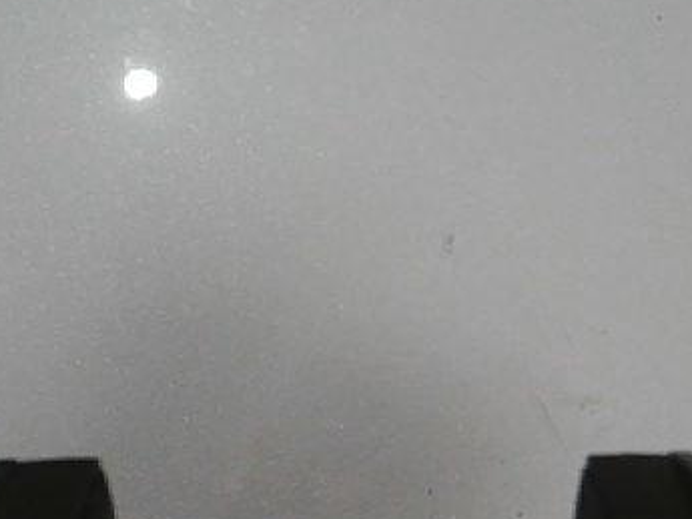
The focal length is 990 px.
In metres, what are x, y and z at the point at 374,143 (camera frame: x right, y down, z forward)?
(0.009, -0.037, 0.317)

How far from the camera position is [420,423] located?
11.25 inches

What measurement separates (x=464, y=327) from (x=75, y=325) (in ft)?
0.385

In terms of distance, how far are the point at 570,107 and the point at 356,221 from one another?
0.080 meters

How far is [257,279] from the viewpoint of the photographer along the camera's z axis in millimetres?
302

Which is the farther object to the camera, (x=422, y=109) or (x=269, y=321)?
(x=422, y=109)

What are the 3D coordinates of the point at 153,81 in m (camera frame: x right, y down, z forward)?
(-0.064, -0.059, 0.326)

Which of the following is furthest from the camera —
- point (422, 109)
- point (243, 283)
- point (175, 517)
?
point (422, 109)

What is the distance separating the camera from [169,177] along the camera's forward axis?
31.4 centimetres

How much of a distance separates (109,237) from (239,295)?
0.046 m

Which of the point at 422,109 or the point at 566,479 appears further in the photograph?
the point at 422,109

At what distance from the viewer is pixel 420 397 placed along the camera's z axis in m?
0.288

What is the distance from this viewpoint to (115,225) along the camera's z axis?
30.8 centimetres

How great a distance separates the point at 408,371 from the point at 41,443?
10.9cm

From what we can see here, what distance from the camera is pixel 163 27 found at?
33.3 centimetres

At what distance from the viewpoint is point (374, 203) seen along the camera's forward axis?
310mm

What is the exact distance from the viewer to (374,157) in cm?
31.6

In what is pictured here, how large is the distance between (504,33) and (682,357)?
0.120 m

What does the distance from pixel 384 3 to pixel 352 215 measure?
7.9cm

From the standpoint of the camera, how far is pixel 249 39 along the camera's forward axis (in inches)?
13.04

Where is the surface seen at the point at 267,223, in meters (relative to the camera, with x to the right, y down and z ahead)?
(-0.025, -0.011, 0.308)

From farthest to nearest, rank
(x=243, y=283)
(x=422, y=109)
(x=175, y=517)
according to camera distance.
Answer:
(x=422, y=109) > (x=243, y=283) > (x=175, y=517)

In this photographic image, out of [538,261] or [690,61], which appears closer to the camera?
[538,261]
